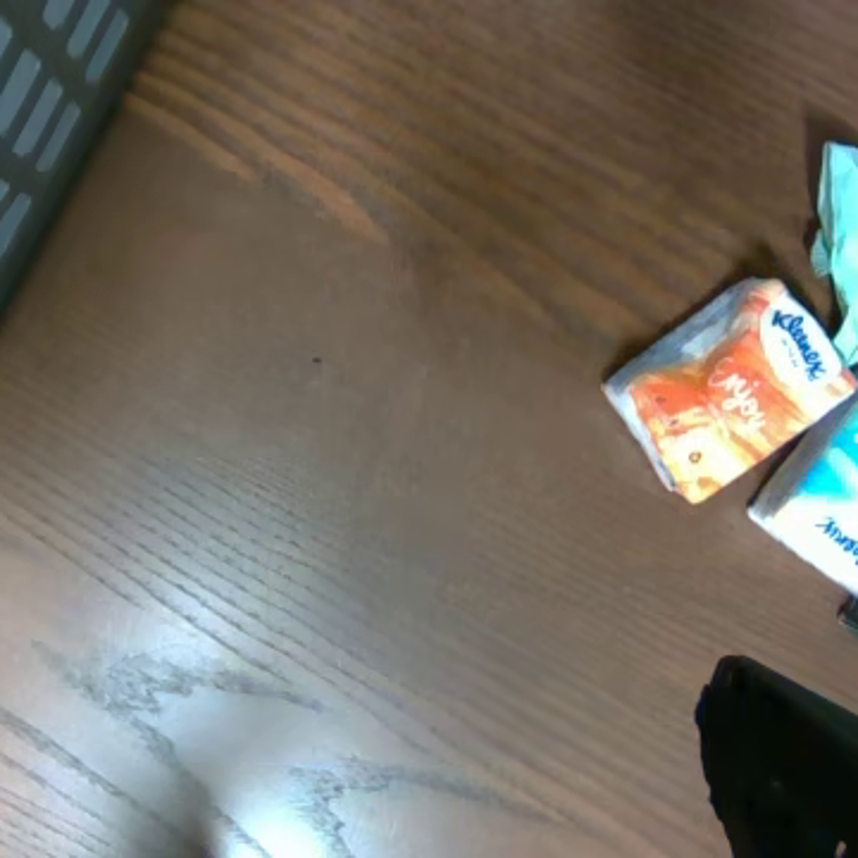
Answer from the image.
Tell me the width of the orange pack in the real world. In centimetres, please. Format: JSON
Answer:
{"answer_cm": 7.4}
